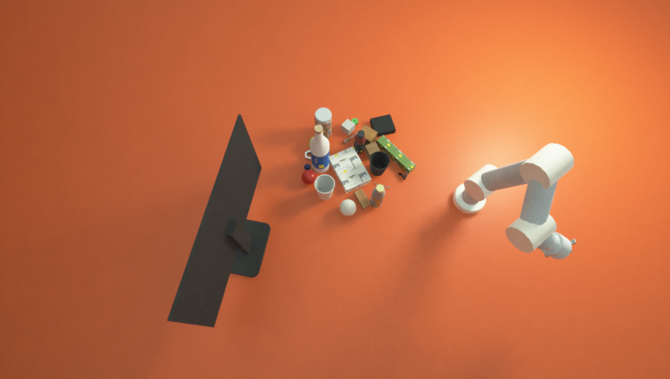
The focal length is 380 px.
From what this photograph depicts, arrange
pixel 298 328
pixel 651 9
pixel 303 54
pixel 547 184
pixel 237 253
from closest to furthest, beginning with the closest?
pixel 547 184 < pixel 298 328 < pixel 237 253 < pixel 303 54 < pixel 651 9

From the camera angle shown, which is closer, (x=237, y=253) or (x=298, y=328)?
(x=298, y=328)

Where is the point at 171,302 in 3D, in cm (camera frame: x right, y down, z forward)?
(-60.9, 42.3, 140.7)

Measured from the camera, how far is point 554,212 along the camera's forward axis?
5.111ft

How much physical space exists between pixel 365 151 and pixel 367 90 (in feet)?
1.095

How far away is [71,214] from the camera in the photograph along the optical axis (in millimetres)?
1534

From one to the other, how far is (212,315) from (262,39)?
4.380 feet

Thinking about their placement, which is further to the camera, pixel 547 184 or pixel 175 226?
pixel 175 226

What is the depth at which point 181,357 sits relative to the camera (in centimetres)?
133.7

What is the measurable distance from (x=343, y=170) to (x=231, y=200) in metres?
0.529

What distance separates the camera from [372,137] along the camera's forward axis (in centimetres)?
161.2

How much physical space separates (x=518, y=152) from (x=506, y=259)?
49.1 centimetres

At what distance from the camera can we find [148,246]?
1.487 meters

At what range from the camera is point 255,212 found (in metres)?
1.544

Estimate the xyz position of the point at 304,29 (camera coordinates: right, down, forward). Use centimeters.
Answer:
(-15.5, -81.5, 191.9)

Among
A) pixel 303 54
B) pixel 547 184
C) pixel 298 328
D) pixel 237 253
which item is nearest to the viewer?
pixel 547 184

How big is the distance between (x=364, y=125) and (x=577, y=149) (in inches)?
37.42

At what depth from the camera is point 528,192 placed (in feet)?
3.670

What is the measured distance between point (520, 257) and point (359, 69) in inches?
43.19

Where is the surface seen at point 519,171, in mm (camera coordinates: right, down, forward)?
(569, -55, 1163)

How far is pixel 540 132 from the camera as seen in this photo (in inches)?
67.02

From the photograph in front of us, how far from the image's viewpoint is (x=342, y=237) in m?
1.509

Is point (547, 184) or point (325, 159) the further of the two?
point (325, 159)
